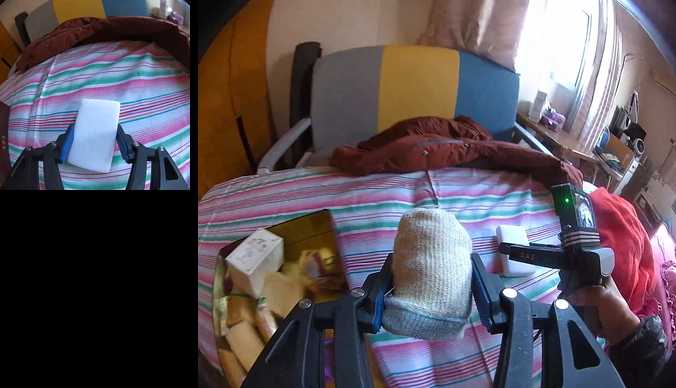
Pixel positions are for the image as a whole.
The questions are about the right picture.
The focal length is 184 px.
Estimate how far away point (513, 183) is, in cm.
45.9
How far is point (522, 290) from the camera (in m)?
0.252
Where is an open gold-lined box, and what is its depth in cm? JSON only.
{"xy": [317, 221], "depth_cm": 25.3}
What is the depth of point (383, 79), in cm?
69.8
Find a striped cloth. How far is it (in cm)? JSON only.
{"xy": [467, 194], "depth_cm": 39.6}
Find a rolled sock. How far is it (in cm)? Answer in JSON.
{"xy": [432, 269], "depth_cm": 9.3}
